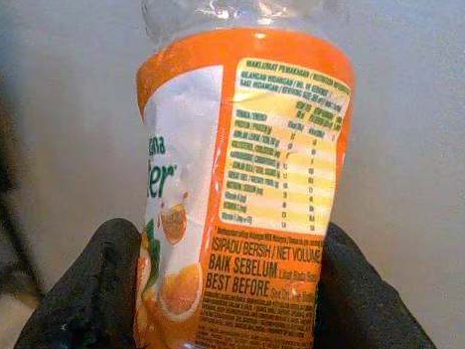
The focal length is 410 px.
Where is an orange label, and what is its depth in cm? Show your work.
Location: (245, 107)
Endpoints: (143, 234), (322, 242)
Span in the image = sqrt((322 - 143)^2 + (242 - 234)^2) = 179 px
Physical span ≈ 3.3 cm
Depth = focal length * physical span / span in the image = 410 * 3.3 / 179 = 7.6 cm
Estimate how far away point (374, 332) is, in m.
0.06
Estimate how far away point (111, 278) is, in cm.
7.3
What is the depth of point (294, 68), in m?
0.07
